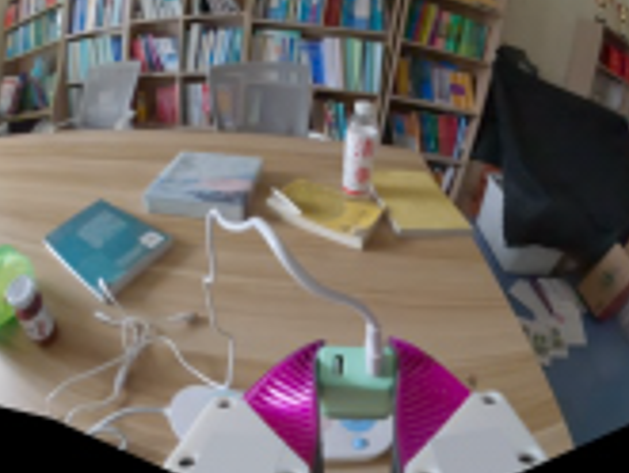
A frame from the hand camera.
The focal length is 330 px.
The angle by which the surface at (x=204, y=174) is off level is 0°.
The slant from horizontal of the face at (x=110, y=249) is 1°.
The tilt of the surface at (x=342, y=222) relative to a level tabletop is 4°.
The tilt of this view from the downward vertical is 53°.
